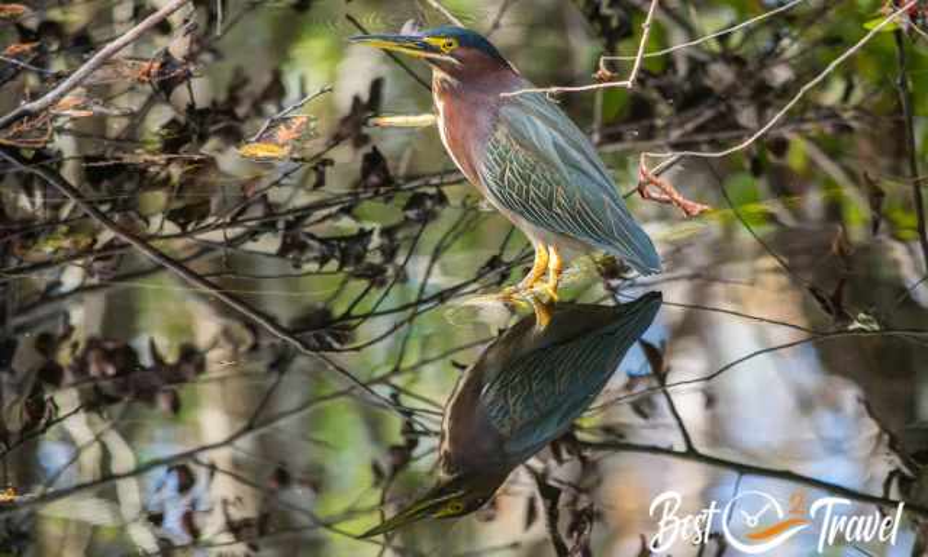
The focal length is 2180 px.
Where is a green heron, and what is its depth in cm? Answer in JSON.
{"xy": [522, 154], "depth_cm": 194.1}
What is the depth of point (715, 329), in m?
1.931
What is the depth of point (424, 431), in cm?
174.2
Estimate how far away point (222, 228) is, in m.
2.196
